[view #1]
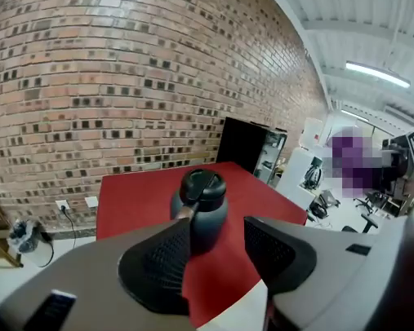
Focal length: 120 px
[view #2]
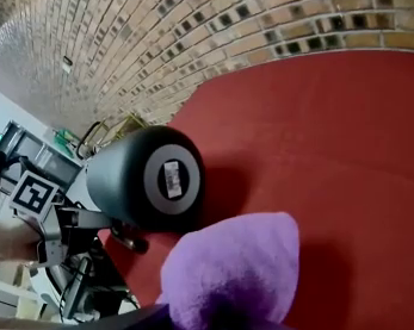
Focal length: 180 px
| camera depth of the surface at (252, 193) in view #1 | 59.1 cm |
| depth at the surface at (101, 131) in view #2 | 212.1 cm |
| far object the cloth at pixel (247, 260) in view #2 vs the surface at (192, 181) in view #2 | the surface at (192, 181) in view #2 |
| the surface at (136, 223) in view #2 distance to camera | 18.8 cm |
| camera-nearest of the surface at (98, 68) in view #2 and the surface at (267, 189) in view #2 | the surface at (267, 189) in view #2 |
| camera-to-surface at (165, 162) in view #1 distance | 89.4 cm |
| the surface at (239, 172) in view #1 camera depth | 77.0 cm |
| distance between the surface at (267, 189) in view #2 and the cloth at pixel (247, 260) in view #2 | 13.3 cm |
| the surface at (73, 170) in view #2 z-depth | 491.2 cm |
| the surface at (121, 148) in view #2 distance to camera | 19.1 cm |
